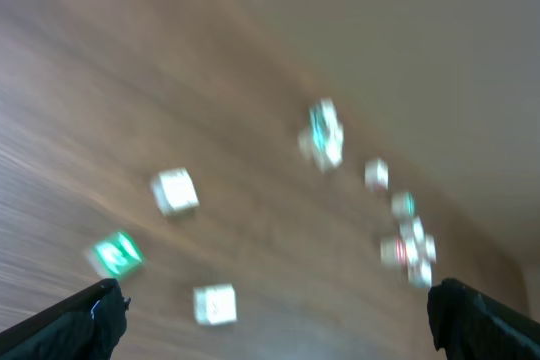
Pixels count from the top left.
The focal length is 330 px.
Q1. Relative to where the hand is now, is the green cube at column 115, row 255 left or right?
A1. left

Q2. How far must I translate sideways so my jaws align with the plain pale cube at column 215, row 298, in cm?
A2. 6.3 left

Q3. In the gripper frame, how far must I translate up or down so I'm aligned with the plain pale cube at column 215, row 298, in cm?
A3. 16.5 down

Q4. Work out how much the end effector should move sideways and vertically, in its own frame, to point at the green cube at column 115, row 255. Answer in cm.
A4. 13.6 left and 10.1 down

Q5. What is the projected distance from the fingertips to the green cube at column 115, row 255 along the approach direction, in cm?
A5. 14.1

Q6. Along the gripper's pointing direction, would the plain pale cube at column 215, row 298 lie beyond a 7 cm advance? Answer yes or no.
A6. yes

